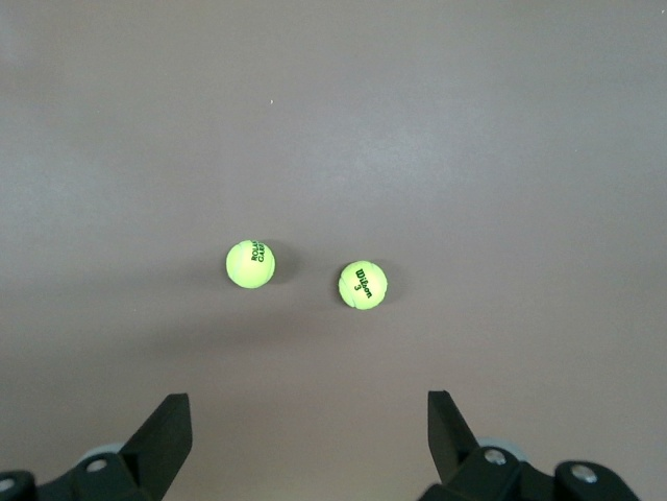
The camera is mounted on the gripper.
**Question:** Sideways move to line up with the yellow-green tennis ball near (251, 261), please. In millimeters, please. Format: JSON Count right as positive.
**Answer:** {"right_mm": -98}

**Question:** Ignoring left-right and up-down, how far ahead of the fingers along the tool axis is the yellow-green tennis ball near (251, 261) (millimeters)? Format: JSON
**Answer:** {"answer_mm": 379}

